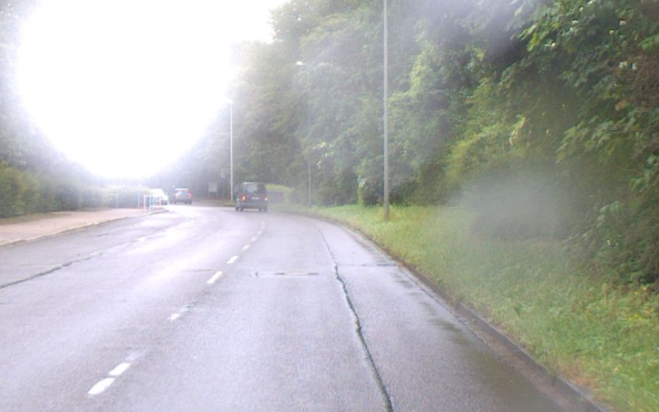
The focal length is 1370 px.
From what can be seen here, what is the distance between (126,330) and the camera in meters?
14.1

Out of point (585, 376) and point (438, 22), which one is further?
point (438, 22)

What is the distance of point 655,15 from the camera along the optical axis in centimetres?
1246

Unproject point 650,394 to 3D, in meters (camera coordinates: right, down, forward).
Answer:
(2.04, 1.14, 8.71)

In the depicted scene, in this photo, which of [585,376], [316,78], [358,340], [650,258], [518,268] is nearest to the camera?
[585,376]

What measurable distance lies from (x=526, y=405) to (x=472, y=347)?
3656 millimetres

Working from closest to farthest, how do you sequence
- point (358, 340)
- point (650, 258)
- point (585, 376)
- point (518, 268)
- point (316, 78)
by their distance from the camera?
point (585, 376) < point (358, 340) < point (650, 258) < point (518, 268) < point (316, 78)

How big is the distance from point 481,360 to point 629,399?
3.12 metres

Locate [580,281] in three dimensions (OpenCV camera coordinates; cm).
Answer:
(282, 81, 1540)

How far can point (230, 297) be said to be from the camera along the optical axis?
18.5 m

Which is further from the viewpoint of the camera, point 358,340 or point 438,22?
point 438,22

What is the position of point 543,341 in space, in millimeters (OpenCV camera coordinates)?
(1858, 1121, 11901)

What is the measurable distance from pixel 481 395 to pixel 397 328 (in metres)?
4.67

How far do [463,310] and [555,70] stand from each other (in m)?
4.33

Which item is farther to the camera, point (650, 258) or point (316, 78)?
point (316, 78)

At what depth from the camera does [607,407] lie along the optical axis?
9242 mm

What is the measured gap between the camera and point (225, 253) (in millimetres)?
29526

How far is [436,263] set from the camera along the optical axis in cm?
2171

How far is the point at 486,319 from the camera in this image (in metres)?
15.6

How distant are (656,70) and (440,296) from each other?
23.1 ft

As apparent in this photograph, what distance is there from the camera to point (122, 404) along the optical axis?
928 centimetres

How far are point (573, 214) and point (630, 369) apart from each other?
11904 mm

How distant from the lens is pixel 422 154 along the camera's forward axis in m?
59.2
